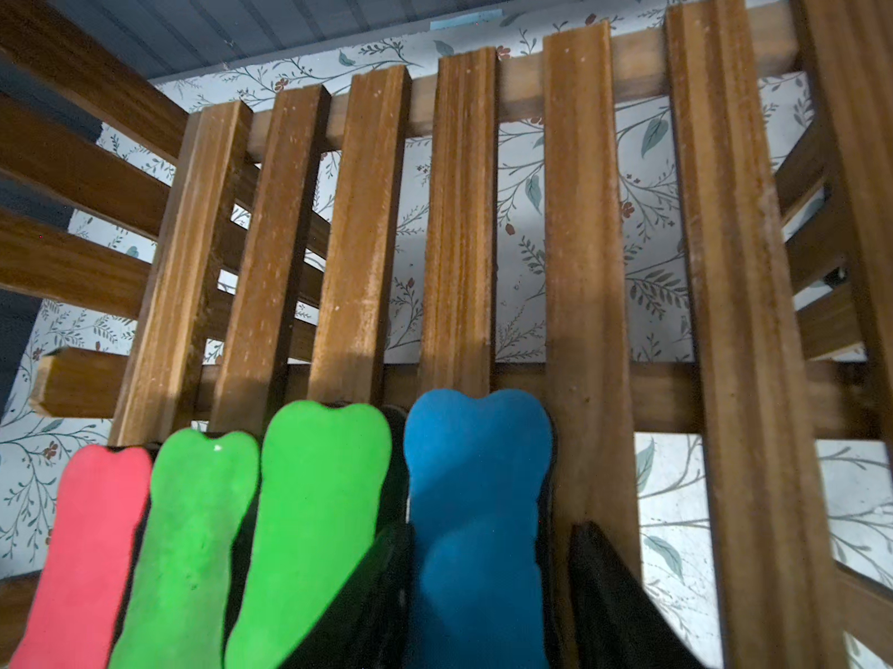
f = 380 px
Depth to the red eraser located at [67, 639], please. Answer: 10.6 cm.
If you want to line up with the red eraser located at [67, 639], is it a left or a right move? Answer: Left.
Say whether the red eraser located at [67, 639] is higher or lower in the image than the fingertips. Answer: Lower.
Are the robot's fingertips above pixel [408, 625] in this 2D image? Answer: Yes.
